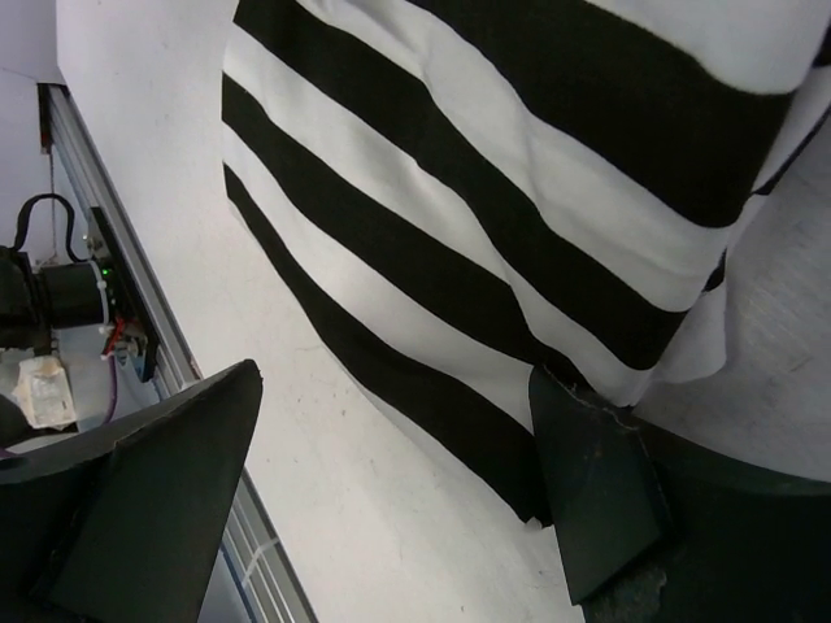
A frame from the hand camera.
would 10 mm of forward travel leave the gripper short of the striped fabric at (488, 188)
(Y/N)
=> Y.
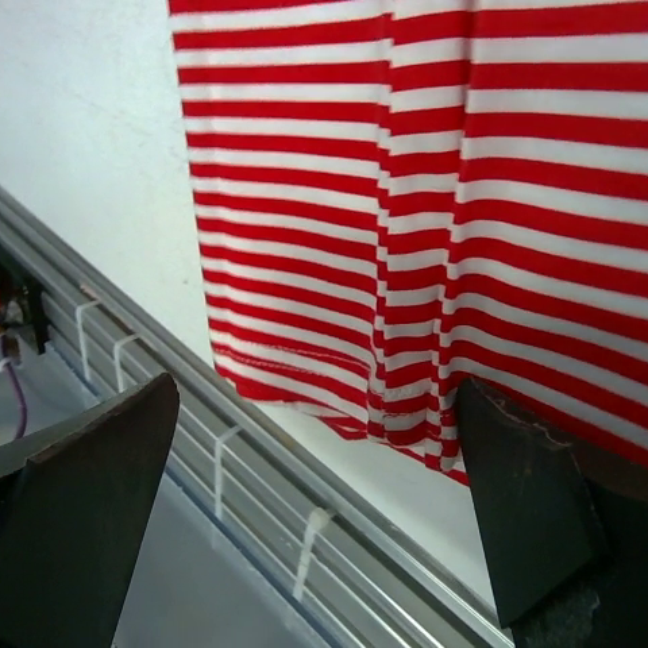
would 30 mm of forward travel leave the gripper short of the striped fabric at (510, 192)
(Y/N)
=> N.
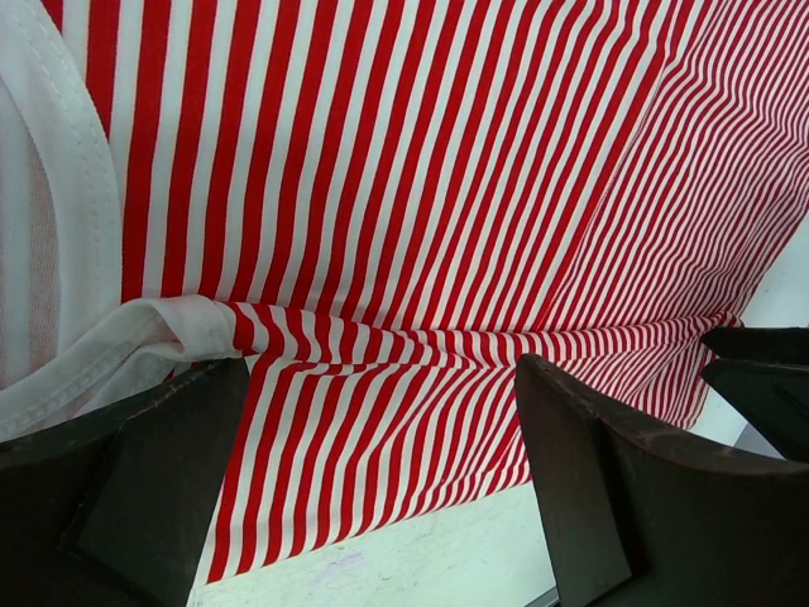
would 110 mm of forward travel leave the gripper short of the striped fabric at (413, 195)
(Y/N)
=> N.
